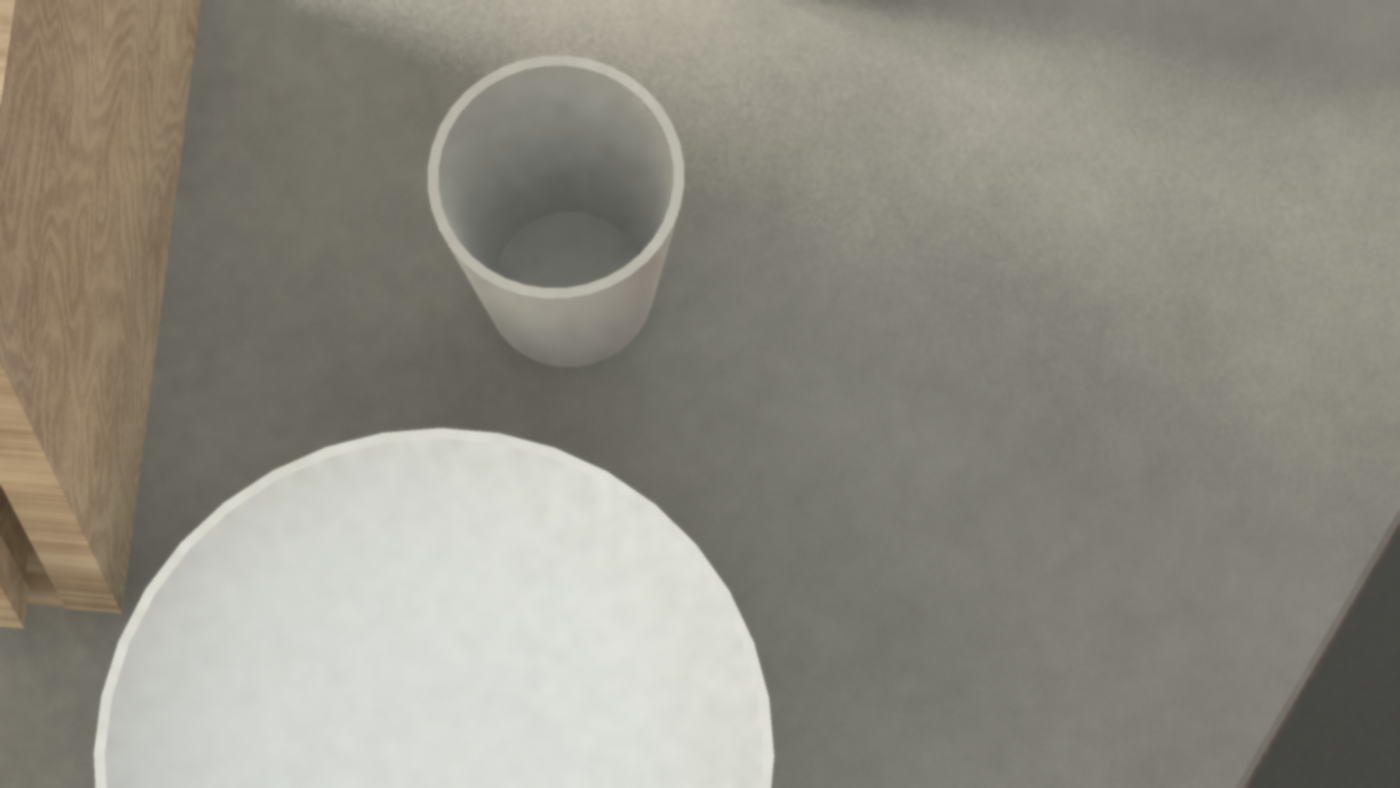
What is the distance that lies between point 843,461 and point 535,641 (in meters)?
0.108

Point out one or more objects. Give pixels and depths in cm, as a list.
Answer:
- cup [559, 203]: 159.4 cm

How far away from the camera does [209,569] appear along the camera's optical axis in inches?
59.77

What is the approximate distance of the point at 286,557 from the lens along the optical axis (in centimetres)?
153.6

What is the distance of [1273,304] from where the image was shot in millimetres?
1592

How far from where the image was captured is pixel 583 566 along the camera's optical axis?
1.542 metres

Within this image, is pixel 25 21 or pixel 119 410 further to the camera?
pixel 119 410

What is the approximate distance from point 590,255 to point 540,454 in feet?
0.353

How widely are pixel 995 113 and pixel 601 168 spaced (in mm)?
129

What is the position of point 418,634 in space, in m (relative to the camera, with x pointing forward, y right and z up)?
(1.559, -0.083, -0.071)

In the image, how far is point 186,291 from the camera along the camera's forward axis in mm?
1598

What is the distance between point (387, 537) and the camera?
5.069ft

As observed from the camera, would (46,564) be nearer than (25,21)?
No

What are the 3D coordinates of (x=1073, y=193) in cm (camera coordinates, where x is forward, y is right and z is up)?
(160.3, 11.3, 6.1)

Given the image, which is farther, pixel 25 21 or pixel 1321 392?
pixel 1321 392

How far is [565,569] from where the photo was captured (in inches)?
60.80

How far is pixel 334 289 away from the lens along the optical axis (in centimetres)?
159.8

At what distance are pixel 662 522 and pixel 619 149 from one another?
0.119 metres
